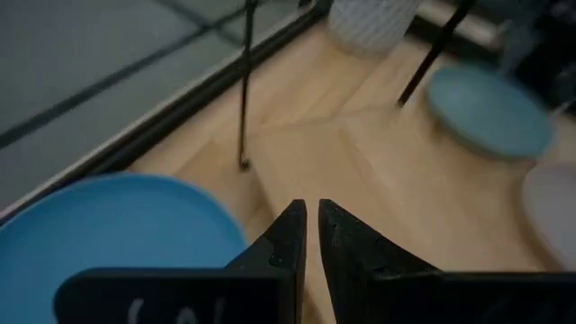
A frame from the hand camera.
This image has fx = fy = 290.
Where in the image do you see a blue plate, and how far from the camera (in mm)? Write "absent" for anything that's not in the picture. (118,224), 247 mm
